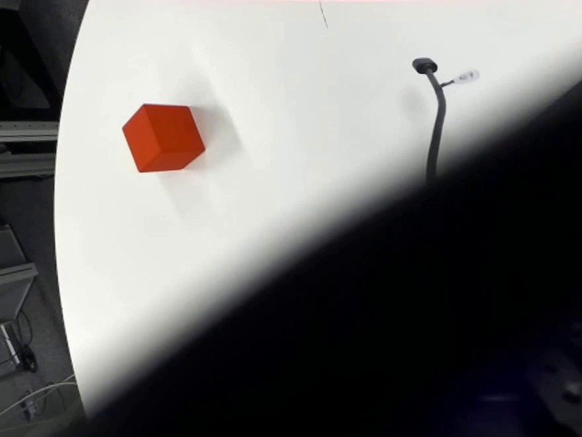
Is the red block small enough across to fit a 4 centimeters opening? (Y/N) -> N
distance camera the tabletop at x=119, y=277
Answer in centimetres. Reply in plain English. -> Looking through the camera, the tabletop is about 68 centimeters away.
Please determine how far apart the tabletop and the red block at x=164, y=139 are. Answer in centimetres. Reply in plain English. -> The straight-line distance between the tabletop and the red block is 30 centimeters.
Distance of the red block from the lens in centimetres? Reply in plain English. -> Looking through the camera, the red block is about 47 centimeters away.
